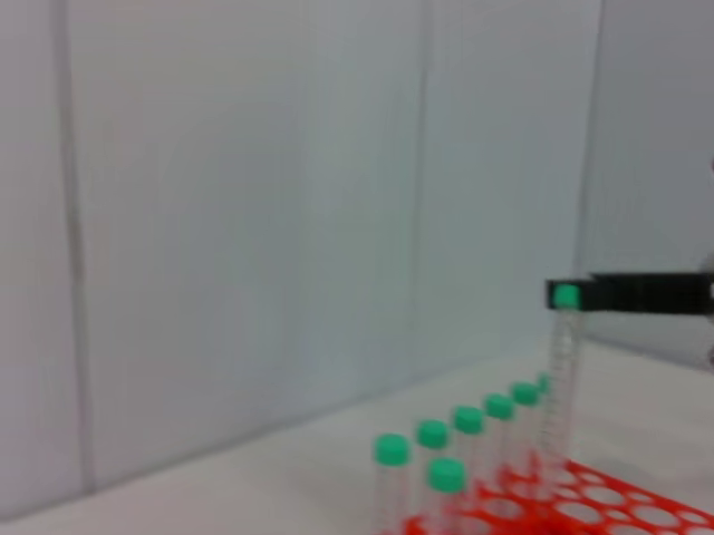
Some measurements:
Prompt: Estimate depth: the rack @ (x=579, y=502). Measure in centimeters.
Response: 47 centimeters.

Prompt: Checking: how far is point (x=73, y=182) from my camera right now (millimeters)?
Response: 502 millimeters.

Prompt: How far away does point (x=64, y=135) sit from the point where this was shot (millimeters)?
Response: 492 millimeters.

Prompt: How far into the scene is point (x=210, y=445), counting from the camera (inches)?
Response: 25 inches.

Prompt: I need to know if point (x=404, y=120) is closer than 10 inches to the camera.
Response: No.

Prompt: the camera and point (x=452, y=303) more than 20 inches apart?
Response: Yes.

